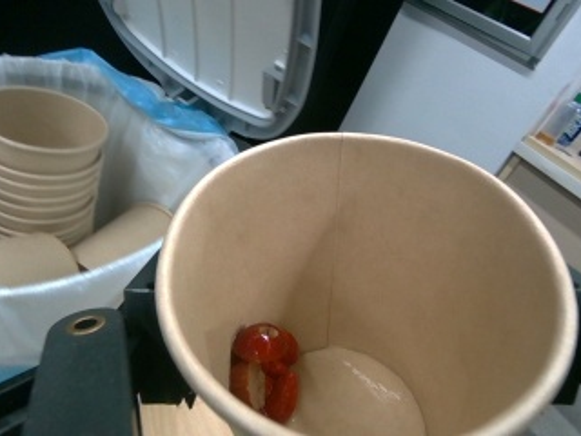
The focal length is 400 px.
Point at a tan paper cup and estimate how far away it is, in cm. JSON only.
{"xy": [349, 238], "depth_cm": 12.6}
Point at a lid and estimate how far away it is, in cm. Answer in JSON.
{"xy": [226, 51], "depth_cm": 24.9}
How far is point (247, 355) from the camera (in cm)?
10.8
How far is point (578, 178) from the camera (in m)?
1.167
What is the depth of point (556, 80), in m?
1.172
